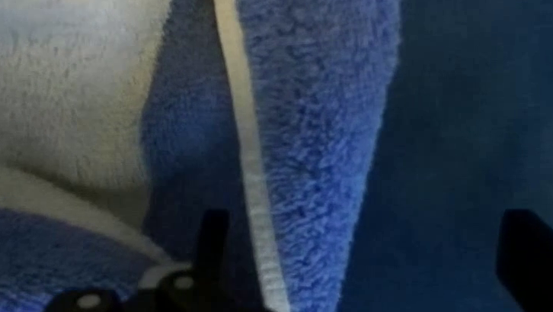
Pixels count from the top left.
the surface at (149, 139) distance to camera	6.6 in
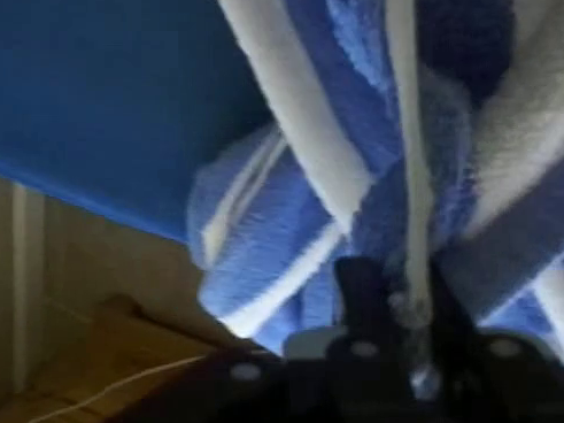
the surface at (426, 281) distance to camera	6.1 in
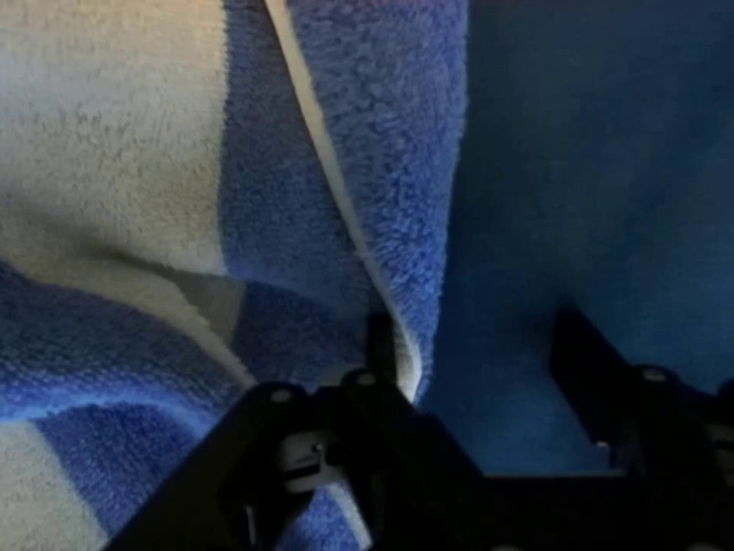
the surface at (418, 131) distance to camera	5.2 in
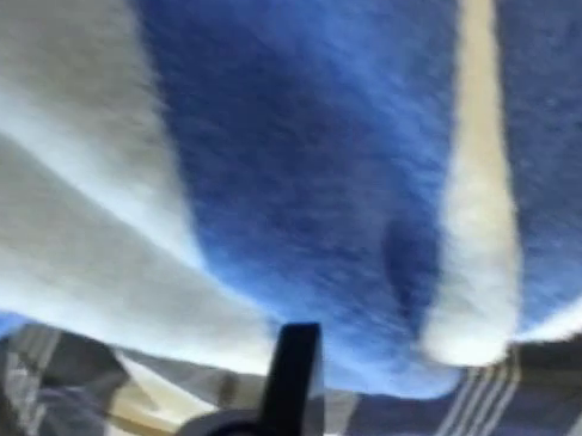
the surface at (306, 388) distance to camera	5.2 in
